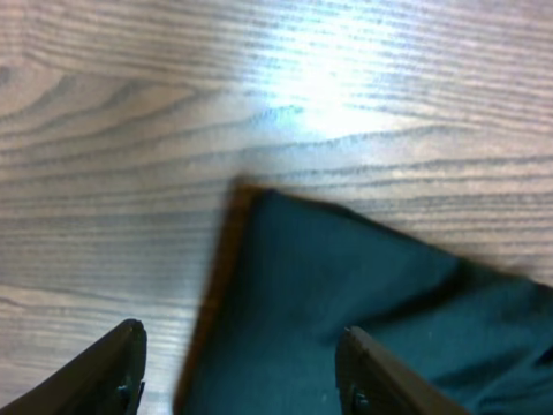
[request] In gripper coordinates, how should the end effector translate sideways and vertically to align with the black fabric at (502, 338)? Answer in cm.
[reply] Right by 16.1 centimeters, down by 10.0 centimeters.
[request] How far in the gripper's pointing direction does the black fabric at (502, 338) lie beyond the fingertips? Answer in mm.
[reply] 100 millimeters.
